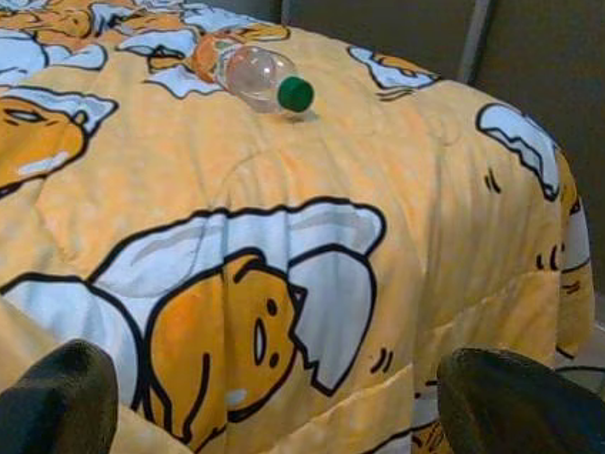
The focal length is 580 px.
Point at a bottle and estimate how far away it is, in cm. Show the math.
Position in the image: (257, 74)
Opposite edges: (242, 97), (266, 50)
Size in pixels = √((266 − 242)² + (97 − 50)²) = 53 px
True size ≈ 5.1 cm
Distance = focal length × true size / size in pixels = 580 × 5.1 / 53 = 55.8 cm
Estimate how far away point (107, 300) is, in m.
0.36
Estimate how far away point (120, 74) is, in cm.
60.4
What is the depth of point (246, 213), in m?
0.42
